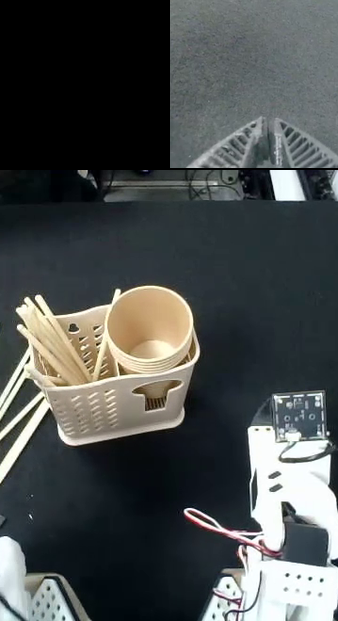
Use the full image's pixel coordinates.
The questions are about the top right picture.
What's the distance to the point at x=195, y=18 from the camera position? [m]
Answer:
0.248 m
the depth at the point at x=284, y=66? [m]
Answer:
0.228 m
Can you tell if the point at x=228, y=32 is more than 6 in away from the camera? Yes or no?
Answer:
Yes
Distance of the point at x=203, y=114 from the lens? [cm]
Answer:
20.2 cm
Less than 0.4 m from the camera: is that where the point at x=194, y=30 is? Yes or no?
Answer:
Yes
